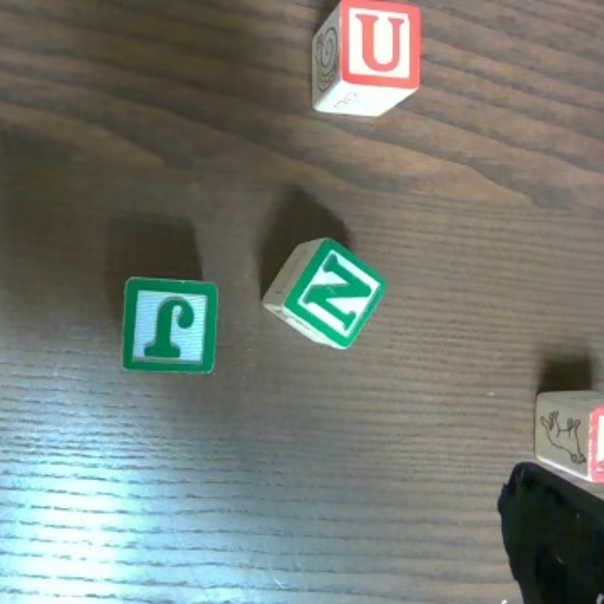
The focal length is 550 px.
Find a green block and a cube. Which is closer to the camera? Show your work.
Green block: pixel (171, 307), depth ≈ 17.8 cm
Cube: pixel (593, 425), depth ≈ 21.0 cm
Compare the depths: 17.8 < 21.0
Closer: green block
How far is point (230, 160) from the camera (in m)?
0.211
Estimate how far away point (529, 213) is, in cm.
23.7
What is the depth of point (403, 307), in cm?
22.6
